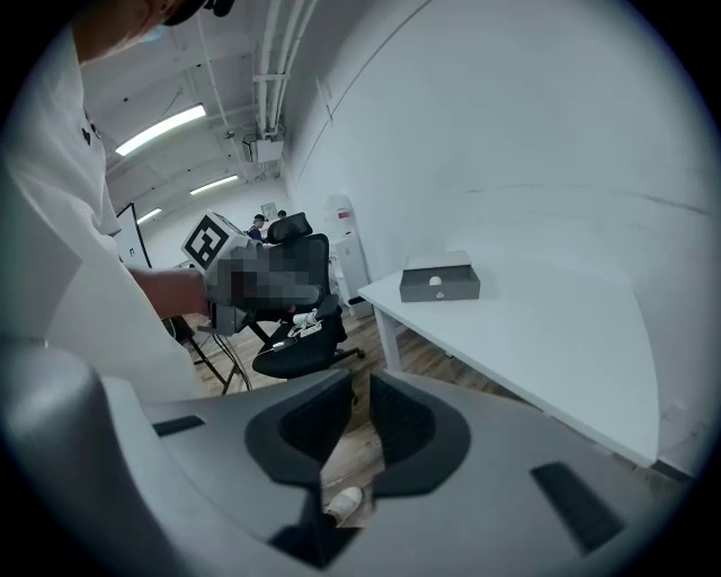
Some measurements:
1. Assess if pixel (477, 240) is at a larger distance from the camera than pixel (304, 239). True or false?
false
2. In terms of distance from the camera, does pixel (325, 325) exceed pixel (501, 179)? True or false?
true
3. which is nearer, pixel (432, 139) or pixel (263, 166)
pixel (432, 139)
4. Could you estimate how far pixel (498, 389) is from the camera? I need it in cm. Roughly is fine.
77
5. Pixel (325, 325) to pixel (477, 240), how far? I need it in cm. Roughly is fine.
97
